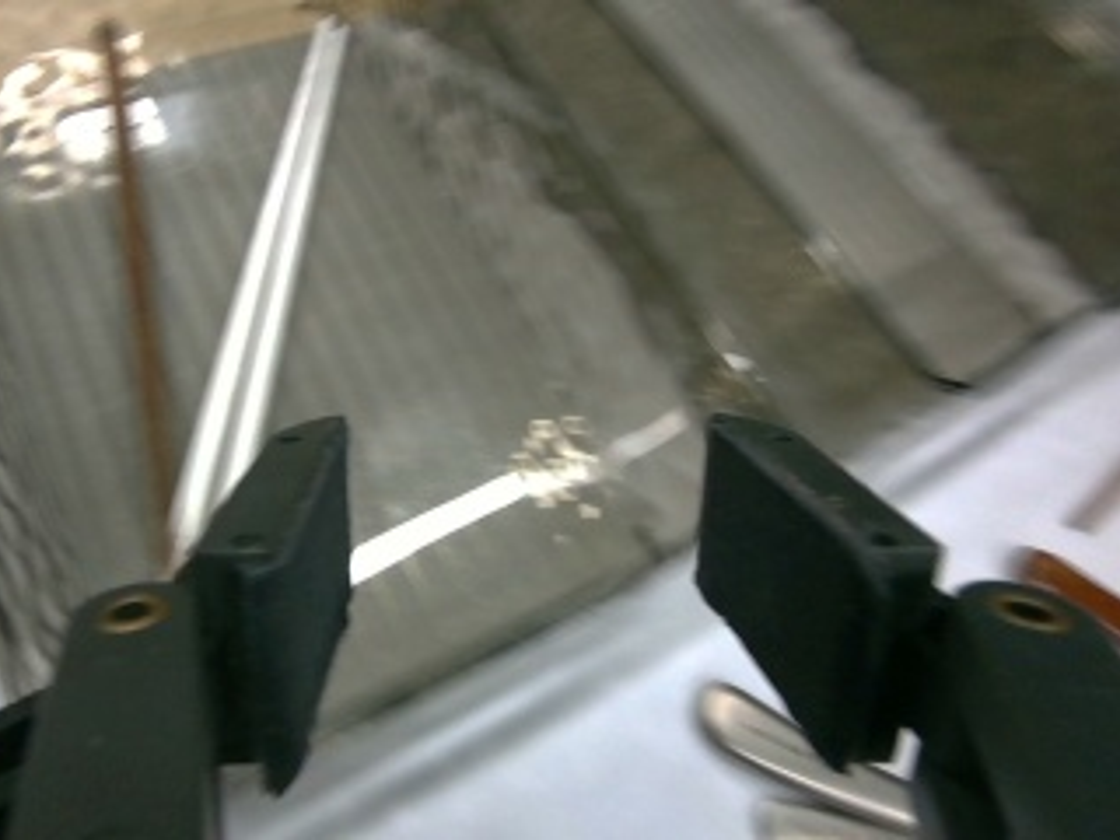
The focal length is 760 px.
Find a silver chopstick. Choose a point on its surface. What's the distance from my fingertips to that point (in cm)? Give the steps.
Where the fingertips would meet: pixel (529, 471), depth ≈ 11.4 cm
Silver chopstick: pixel (271, 295), depth ≈ 23.8 cm
Ahead = object depth − fingertip depth = 23.8 − 11.4 = 12.4 cm
Right of the fingertips ≈ -7.0 cm
Down from the fingertips ≈ -4.7 cm
Total distance = √(ahead² + right² + down²) = √(12.4² + (-7.0)² + (-4.7)²) = 15.0 cm
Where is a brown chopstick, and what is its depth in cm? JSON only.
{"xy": [134, 295], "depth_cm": 23.3}
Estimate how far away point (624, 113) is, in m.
0.30
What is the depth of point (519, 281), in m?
0.26
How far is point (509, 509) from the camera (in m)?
0.23
